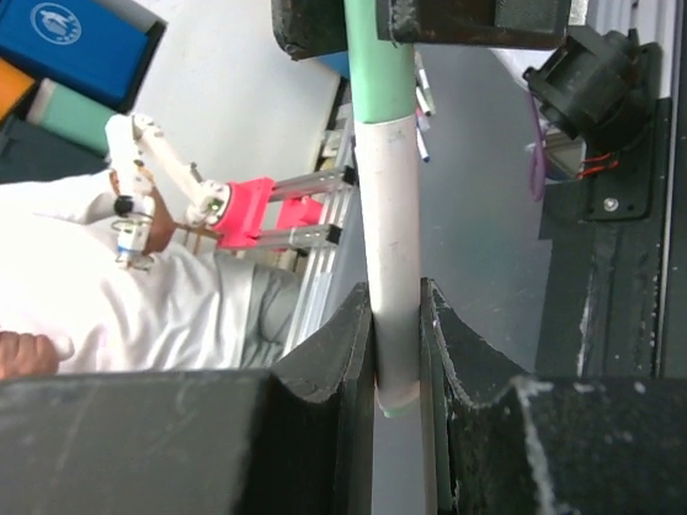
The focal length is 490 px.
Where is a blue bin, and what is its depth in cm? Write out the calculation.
Location: (58, 35)
Endpoints: (42, 77), (92, 0)
Span in pixels = √((92 - 42)² + (77 - 0)²) = 92 px
Real span ≈ 37.2 cm
Depth = focal length · real span / span in pixels = 490 · 37.2 / 92 = 198.1 cm
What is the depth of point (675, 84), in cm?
49.2
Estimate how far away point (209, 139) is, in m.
2.270
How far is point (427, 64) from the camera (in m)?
0.810
